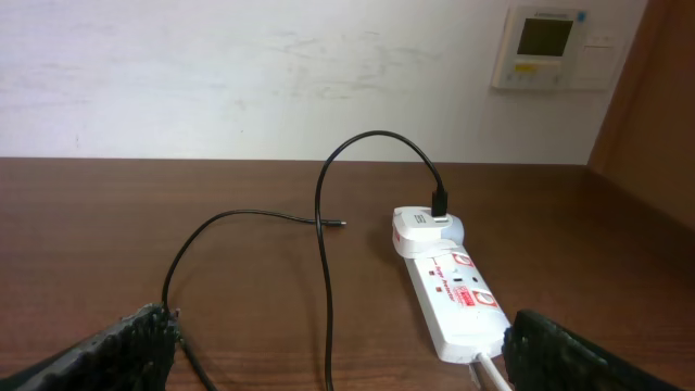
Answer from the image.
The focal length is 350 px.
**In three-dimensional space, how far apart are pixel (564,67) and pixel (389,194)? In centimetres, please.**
38.0 centimetres

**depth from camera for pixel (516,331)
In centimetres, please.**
9.2 centimetres

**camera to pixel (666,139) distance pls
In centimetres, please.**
54.6 centimetres

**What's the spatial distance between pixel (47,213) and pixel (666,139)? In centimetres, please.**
89.1 centimetres

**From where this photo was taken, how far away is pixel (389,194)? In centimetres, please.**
53.6 centimetres

